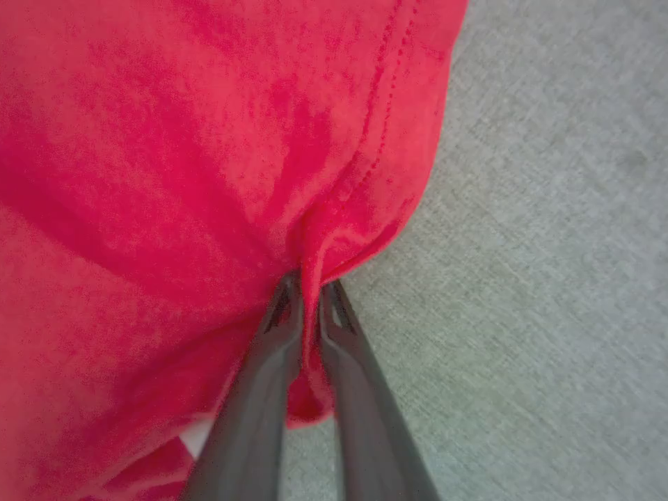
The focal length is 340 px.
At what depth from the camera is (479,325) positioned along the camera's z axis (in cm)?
9.6

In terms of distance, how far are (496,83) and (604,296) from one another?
0.205ft

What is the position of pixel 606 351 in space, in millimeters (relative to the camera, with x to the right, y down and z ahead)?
(73, 27, 99)

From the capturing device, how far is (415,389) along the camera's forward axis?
0.320 feet

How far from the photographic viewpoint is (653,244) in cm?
9.7

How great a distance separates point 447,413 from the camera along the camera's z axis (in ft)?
0.323

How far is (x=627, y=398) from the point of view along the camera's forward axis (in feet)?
0.330

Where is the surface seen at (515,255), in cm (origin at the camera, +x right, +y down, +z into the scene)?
(4.7, 0.1, 9.5)

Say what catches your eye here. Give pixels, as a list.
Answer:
- red cloth [94, 175]

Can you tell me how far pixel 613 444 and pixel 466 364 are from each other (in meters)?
0.049

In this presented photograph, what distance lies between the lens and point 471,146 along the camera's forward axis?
0.091m

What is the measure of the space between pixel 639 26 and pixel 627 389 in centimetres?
9.6

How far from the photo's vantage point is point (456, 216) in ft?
0.303

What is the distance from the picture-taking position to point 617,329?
9.8cm

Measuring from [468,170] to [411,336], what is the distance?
46 mm
